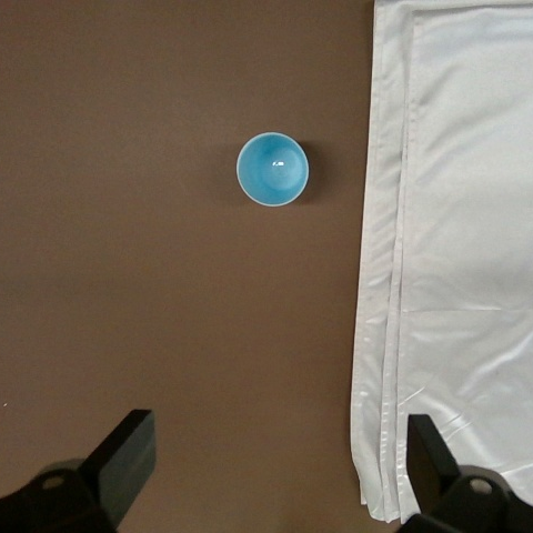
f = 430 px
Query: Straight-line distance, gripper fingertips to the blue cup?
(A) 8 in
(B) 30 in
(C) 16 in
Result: (C) 16 in
